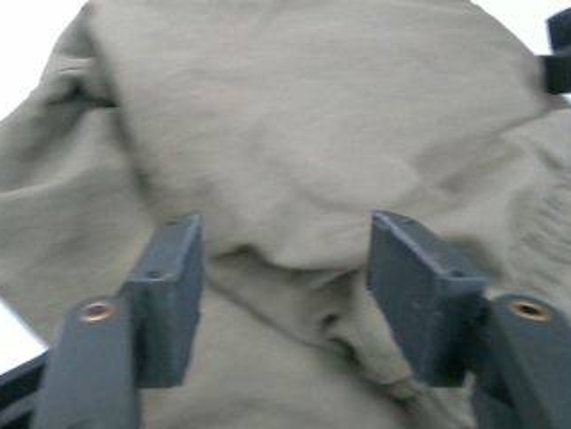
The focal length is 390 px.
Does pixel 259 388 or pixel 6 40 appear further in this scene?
pixel 6 40

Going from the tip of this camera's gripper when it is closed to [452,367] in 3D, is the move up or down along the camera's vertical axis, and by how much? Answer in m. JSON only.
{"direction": "down", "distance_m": 0.021}

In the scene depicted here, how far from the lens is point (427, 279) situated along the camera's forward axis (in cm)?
7.5

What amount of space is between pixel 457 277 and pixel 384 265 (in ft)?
0.072

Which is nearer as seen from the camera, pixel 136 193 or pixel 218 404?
pixel 218 404

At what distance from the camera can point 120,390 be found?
48mm

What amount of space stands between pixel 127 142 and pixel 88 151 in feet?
0.059

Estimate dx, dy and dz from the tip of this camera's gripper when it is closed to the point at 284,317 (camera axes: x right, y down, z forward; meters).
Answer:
(-0.001, 0.031, 0.032)

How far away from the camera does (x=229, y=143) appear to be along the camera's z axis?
0.538 feet

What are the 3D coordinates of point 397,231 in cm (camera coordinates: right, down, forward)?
(2.5, 0.4, 8.8)

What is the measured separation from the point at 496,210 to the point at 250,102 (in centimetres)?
11.7

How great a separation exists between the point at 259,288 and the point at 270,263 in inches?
0.48

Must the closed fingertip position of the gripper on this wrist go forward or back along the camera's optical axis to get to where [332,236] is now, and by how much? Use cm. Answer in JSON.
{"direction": "forward", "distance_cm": 4.3}

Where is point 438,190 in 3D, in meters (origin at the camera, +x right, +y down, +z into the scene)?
(0.068, -0.011, 0.180)

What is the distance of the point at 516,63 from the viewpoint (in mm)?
226

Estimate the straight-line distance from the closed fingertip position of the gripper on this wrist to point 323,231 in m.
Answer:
0.045

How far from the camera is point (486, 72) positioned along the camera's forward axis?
0.218m

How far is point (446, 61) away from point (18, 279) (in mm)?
224

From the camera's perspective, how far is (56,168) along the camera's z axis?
0.143 metres

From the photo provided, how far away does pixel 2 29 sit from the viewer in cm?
18.9

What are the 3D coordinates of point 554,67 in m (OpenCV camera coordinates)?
(0.147, -0.081, 0.223)

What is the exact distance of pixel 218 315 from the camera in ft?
0.480

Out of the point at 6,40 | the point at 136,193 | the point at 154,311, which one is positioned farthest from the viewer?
the point at 6,40

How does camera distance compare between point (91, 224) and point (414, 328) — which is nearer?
point (414, 328)

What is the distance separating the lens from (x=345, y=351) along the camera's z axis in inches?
5.77

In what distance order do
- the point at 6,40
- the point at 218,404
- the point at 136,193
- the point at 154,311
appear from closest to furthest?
1. the point at 154,311
2. the point at 218,404
3. the point at 136,193
4. the point at 6,40

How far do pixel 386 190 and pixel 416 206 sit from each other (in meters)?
0.015
